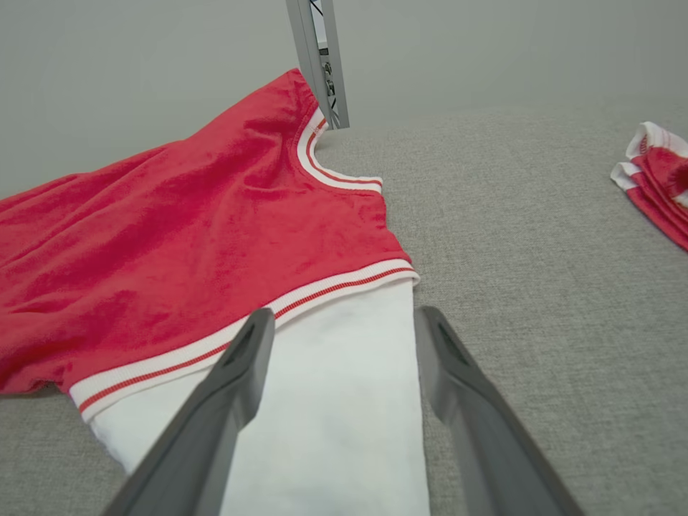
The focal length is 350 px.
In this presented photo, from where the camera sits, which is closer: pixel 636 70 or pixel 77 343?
pixel 77 343

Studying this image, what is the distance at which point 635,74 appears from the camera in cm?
60.3

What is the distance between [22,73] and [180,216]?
66.1cm

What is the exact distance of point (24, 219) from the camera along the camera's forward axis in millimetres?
253

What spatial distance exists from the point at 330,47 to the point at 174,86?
0.276m

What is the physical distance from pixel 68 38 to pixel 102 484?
2.415 ft

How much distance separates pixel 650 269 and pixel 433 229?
0.104m

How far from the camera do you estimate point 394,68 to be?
62.4 cm

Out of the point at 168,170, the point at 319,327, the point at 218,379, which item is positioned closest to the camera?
the point at 218,379

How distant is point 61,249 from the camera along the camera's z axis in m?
0.218

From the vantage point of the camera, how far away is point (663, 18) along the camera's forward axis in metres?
0.553

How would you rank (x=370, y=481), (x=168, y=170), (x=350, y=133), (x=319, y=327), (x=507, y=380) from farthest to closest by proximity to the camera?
(x=350, y=133) > (x=168, y=170) > (x=319, y=327) > (x=507, y=380) > (x=370, y=481)

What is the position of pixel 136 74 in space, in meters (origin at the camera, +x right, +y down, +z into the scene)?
(-0.355, -0.314, 0.620)

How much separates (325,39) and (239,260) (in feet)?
1.767

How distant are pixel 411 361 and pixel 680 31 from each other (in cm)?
76.5

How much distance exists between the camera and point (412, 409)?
12.8cm

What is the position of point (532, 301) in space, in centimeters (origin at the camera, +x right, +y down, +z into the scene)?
(8.4, 1.9, 15.9)

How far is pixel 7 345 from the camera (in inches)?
5.88

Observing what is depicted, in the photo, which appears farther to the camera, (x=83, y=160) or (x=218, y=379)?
(x=83, y=160)

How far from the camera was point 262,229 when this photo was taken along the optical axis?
22.0 cm

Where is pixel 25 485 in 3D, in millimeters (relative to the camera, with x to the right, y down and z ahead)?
(-128, 91, 129)

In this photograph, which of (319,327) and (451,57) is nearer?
(319,327)

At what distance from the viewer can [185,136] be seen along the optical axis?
2.235ft
